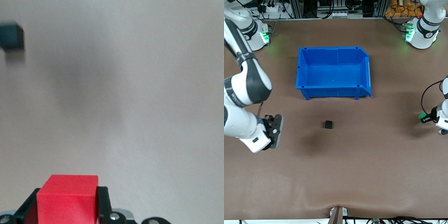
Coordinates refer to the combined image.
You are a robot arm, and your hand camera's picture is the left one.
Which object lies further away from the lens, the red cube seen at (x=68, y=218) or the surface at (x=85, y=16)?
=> The surface at (x=85, y=16)
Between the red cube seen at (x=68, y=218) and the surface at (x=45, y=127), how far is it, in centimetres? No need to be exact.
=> 25 cm
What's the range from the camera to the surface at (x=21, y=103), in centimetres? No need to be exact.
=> 36 cm
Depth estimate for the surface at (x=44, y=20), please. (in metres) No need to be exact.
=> 0.36 m
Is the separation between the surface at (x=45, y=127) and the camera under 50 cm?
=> Yes
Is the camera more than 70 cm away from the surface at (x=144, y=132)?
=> No
